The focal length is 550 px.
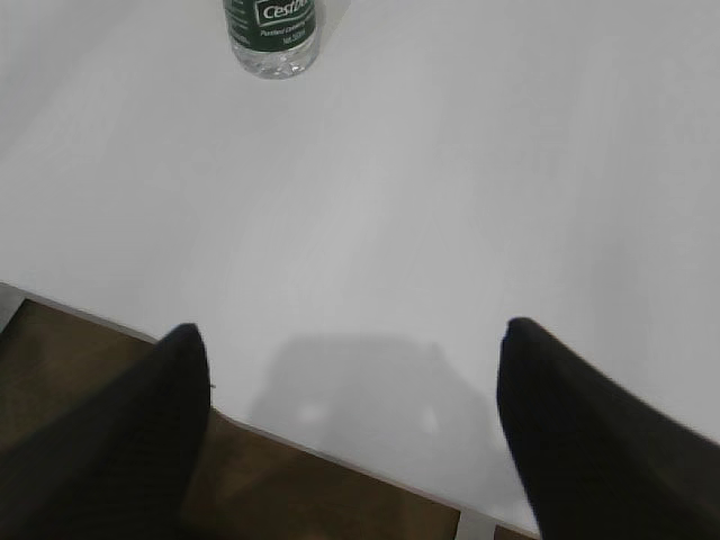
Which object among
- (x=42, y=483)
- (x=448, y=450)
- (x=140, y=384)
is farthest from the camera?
(x=448, y=450)

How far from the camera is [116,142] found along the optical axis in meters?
0.37

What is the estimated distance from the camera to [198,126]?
370 mm

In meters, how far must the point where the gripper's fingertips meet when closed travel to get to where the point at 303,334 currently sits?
0.19

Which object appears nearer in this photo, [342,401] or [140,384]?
[140,384]

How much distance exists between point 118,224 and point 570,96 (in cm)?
30.7

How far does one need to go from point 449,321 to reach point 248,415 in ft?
0.39

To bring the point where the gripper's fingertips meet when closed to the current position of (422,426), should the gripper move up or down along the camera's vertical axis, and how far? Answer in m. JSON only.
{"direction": "down", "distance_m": 0.064}

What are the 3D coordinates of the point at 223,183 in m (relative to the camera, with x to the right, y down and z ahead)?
(-0.087, -0.041, 0.346)

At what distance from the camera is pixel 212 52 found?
1.322ft

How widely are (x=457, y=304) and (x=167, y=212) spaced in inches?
7.21

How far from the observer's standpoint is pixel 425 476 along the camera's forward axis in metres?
0.27

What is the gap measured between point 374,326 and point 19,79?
0.31 meters

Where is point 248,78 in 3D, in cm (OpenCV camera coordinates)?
(-8.0, -12.0, 38.9)

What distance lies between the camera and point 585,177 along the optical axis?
0.35 metres

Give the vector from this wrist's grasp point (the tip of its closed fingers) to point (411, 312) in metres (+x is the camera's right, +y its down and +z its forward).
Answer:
(0.028, 0.010, 0.186)

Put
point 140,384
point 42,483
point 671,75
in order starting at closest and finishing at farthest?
1. point 42,483
2. point 140,384
3. point 671,75

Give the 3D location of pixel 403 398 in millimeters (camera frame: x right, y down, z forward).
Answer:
(21, 77, 286)

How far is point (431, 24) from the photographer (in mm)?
415

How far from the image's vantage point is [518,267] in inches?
12.62

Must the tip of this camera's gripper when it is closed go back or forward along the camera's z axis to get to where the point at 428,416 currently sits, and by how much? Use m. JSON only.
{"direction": "forward", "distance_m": 0.161}

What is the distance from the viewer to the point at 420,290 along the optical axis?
0.31 metres

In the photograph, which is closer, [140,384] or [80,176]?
[140,384]

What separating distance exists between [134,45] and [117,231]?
16.1cm

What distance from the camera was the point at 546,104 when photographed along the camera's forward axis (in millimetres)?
377

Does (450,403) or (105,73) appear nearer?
(450,403)

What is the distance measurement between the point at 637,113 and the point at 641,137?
0.069ft
